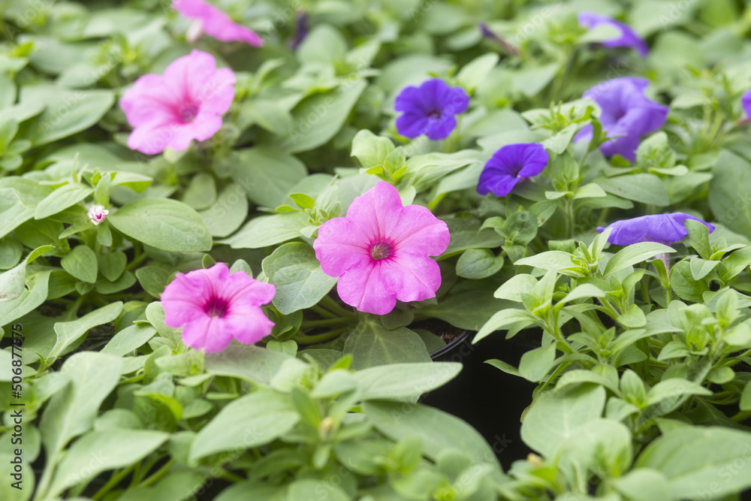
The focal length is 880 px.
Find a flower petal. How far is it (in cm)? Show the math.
Position in the image: (366, 289)
Edges: (342, 275), (396, 305)
Size in the image = √((396 − 342)² + (305 − 275)²) = 62 px
True size ≈ 2.9 cm
Depth = focal length × true size ÷ size in the image = 880 × 2.9 ÷ 62 = 41.2 cm
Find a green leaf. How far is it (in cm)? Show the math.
Position in the image: (430, 430)
Edges: (363, 404), (495, 455)
Size in the image = √((495 − 363)² + (455 − 404)²) = 142 px
True size ≈ 6.0 cm
Depth = focal length × true size ÷ size in the image = 880 × 6.0 ÷ 142 = 37.2 cm
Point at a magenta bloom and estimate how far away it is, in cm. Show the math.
Position in the image: (382, 252)
Edges: (316, 256), (447, 244)
Size in the image = √((447 − 316)² + (256 − 244)²) = 132 px
True size ≈ 6.4 cm
Depth = focal length × true size ÷ size in the image = 880 × 6.4 ÷ 132 = 42.7 cm
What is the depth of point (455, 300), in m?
0.48
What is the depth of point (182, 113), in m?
0.53
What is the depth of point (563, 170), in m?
0.47
